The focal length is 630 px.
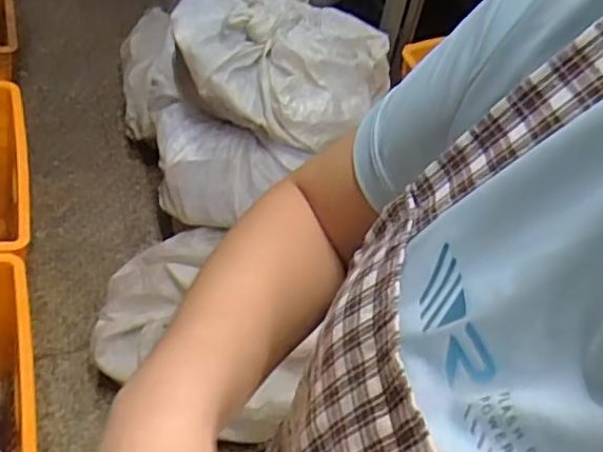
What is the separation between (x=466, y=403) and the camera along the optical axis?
8.52 inches

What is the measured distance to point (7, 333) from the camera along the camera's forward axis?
1134 millimetres

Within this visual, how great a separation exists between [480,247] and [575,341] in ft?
0.14

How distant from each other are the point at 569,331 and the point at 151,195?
1.71 metres

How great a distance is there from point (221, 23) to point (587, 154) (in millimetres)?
1265

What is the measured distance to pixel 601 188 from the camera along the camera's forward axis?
200 millimetres

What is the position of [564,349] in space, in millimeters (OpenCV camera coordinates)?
(83, 39, 202)

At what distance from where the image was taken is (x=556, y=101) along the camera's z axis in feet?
0.75

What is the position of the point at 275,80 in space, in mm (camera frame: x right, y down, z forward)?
(-55, -298, 1313)

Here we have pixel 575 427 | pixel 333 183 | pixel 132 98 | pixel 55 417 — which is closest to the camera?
pixel 575 427

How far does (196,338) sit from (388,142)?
0.452 feet

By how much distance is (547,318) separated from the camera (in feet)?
0.67

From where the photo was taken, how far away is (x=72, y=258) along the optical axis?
160.6 cm

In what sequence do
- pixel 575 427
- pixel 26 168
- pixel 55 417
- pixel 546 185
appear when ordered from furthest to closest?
pixel 55 417 → pixel 26 168 → pixel 546 185 → pixel 575 427

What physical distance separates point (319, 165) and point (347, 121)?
102.5cm

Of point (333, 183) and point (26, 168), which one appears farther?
point (26, 168)

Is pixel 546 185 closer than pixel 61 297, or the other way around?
pixel 546 185

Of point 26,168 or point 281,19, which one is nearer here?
point 26,168

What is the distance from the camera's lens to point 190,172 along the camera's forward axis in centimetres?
145.2

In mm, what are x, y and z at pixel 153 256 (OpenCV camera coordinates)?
(-351, 73, 1462)

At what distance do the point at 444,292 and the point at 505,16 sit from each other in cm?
11.5

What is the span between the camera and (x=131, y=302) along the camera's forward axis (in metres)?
1.38

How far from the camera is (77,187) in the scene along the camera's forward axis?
176.0cm
